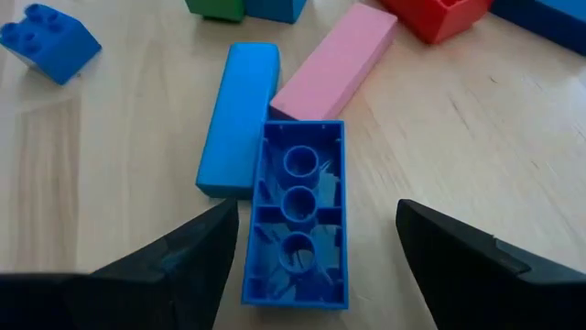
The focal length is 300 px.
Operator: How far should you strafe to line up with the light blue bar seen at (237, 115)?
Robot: left 3.3cm
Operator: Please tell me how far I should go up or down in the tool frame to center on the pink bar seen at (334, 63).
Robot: up 5.1cm
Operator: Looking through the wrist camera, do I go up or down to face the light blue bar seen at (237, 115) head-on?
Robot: up
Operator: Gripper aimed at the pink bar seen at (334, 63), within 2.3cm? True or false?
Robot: false
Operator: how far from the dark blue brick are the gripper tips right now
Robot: around 1.5cm
